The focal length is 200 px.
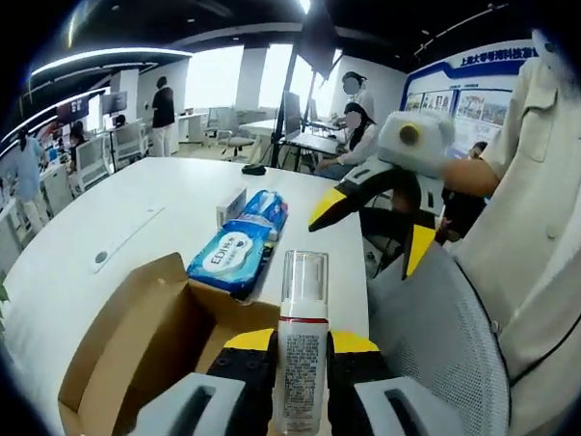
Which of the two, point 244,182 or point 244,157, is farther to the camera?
point 244,157

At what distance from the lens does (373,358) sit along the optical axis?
0.214 feet

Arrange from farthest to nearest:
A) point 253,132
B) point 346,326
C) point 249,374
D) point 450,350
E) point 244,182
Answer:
point 253,132, point 244,182, point 346,326, point 450,350, point 249,374

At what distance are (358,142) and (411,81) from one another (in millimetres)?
2776

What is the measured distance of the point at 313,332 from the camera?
0.313 ft

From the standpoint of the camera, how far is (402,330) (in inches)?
10.12

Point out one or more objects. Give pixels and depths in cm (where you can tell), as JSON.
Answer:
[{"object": "grey mesh chair", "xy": [437, 343]}, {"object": "upright clear pump bottle", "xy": [303, 357]}, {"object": "open brown cardboard shoe box", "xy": [129, 339]}, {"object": "white table", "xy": [129, 207], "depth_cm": 50.4}, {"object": "small white carton", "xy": [233, 205], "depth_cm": 46.7}]

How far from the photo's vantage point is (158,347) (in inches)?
6.11

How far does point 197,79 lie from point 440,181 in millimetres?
5373

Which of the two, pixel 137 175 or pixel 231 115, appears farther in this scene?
pixel 231 115

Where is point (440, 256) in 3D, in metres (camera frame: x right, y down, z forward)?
(0.240, 0.056, 0.256)

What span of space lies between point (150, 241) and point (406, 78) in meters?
4.685

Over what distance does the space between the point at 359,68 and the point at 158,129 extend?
3.813m

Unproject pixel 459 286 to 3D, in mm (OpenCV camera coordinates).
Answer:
(241, 91, 204)

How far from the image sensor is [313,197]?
672 millimetres

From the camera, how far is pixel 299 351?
91 millimetres

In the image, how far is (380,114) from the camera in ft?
11.157

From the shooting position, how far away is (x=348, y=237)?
19.72 inches
